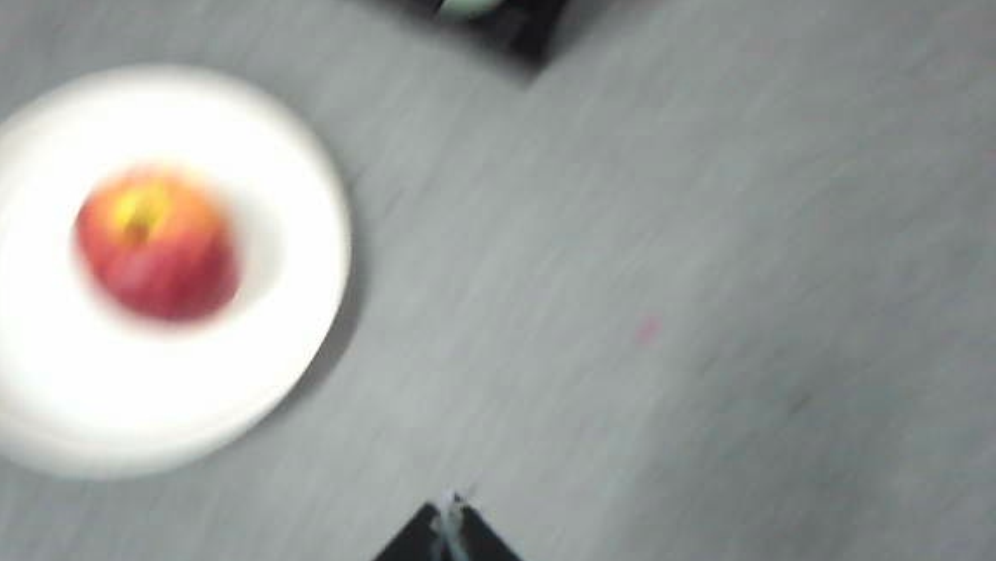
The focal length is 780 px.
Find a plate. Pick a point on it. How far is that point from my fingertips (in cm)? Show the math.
Where the fingertips would meet: at (453, 520), depth ≈ 13.4 cm
Plate: at (72, 384), depth ≈ 38.4 cm
Forward = object depth - fingertip depth = 38.4 - 13.4 = 25.0 cm
Right of the fingertips ≈ -18.7 cm
Down from the fingertips ≈ -1.8 cm
Distance = sqrt(forward^2 + right^2 + down^2) = sqrt(25.0^2 + (-18.7)^2 + (-1.8)^2) = 31.3 cm
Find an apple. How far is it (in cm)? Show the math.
Position in the image: (153, 237)
Edge pixels: (137, 170), (174, 320)
Size in pixels = sqrt((174 - 137)^2 + (320 - 170)^2) = 154 px
True size ≈ 6.9 cm
Depth = focal length * true size / size in pixels = 780 * 6.9 / 154 = 34.9 cm
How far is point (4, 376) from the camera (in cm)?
37.7
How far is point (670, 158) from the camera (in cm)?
46.0
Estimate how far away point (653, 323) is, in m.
0.427
